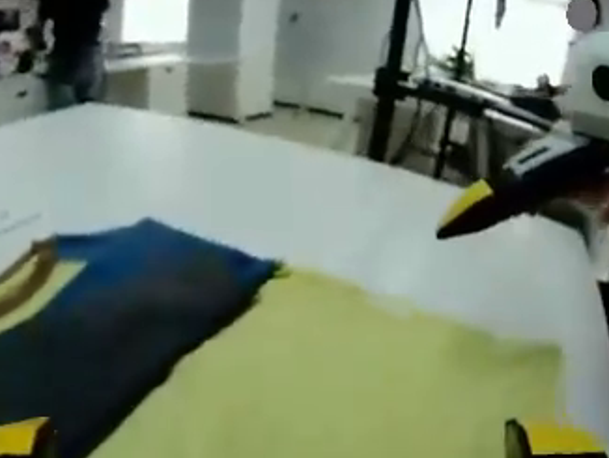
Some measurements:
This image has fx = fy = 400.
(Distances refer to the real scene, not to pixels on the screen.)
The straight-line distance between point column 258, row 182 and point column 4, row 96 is 2126 millimeters.
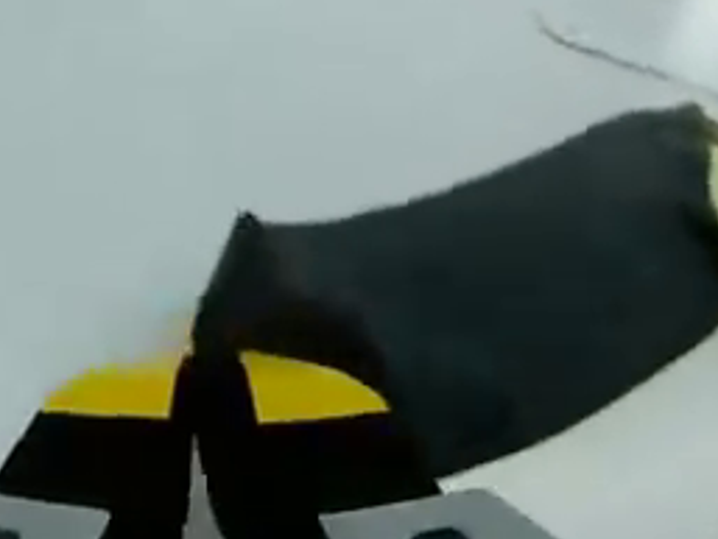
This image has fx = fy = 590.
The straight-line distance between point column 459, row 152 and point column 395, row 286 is 101 millimeters.
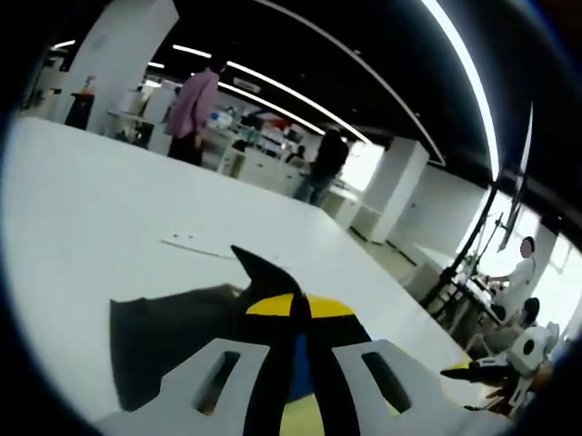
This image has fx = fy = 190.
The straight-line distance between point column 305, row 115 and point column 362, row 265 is 6037 millimeters.
